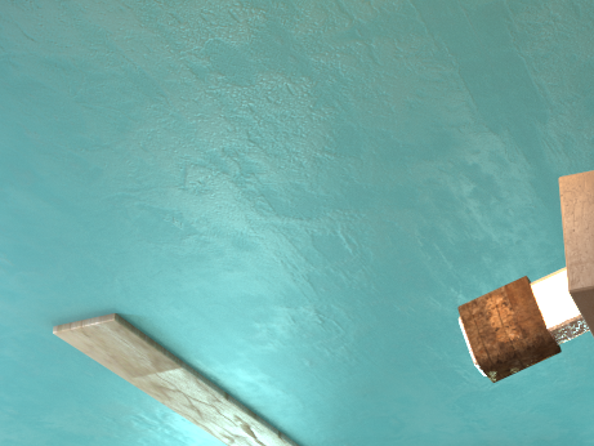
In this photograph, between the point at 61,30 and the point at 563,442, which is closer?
the point at 61,30

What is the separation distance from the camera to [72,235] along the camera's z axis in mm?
5739

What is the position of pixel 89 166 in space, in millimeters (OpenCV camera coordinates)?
(-819, -212, 5300)

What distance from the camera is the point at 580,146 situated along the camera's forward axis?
4.94 metres

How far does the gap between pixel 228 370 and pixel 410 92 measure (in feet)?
8.68

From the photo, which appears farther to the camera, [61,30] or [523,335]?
[61,30]

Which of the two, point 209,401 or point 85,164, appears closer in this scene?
point 85,164

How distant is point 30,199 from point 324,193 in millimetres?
1212

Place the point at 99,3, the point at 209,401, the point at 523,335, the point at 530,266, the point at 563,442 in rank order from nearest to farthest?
the point at 523,335 < the point at 99,3 < the point at 530,266 < the point at 209,401 < the point at 563,442

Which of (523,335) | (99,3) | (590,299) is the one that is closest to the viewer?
(590,299)

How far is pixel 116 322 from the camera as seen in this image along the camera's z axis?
20.7 ft

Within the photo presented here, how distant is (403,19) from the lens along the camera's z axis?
174 inches

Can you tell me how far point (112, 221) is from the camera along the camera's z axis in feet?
18.5

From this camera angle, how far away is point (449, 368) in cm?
676

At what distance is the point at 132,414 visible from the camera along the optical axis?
24.1 ft

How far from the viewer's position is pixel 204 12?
449 cm

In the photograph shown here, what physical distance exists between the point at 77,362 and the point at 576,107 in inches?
131

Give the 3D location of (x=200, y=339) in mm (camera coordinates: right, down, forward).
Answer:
(-502, 643, 6535)

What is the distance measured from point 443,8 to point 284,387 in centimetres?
327

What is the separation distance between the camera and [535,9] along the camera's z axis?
4.30 m

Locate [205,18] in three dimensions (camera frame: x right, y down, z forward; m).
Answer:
(-0.31, -0.73, 4.51)

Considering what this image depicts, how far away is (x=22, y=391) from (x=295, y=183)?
8.47 ft

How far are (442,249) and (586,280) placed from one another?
3.74 meters
